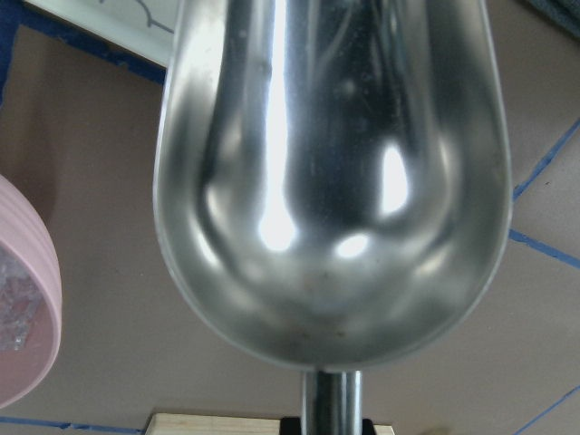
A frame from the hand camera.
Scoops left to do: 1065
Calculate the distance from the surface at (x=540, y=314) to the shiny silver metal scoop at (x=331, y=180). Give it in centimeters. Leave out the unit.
48.4
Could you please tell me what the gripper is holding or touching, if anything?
It appears to be holding a shiny metal scoop by its handle at the bottom of the view.
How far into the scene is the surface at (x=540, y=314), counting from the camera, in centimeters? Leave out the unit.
49.9
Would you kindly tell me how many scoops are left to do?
There are 1065 scoops left to do.
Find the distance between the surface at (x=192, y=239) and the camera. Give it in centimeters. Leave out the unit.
12.7
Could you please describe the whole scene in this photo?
A shiny silver metal scoop fills much of the view above a brownish-grey surface marked with blue lines. A pink, rounded container with something pale and translucent inside is partly visible on the left. A light wooden item sits at the bottom edge, and part of a white object shows at the top left.
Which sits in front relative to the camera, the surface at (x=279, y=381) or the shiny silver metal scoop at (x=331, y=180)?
shiny silver metal scoop at (x=331, y=180)
